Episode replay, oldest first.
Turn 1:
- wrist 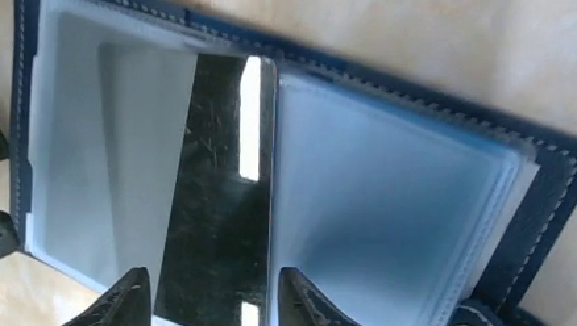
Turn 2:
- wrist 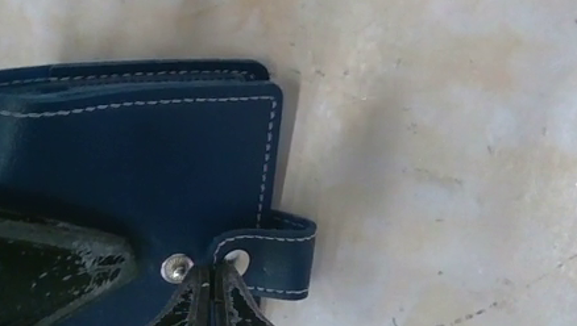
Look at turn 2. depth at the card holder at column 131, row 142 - 13.3 cm
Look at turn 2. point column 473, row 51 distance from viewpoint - 14.7 cm
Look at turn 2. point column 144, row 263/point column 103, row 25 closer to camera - point column 144, row 263
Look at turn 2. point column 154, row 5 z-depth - 16.7 cm
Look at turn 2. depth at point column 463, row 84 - 14.9 cm
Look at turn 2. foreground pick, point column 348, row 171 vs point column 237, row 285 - point column 237, row 285
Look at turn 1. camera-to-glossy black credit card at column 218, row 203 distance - 15.5 cm
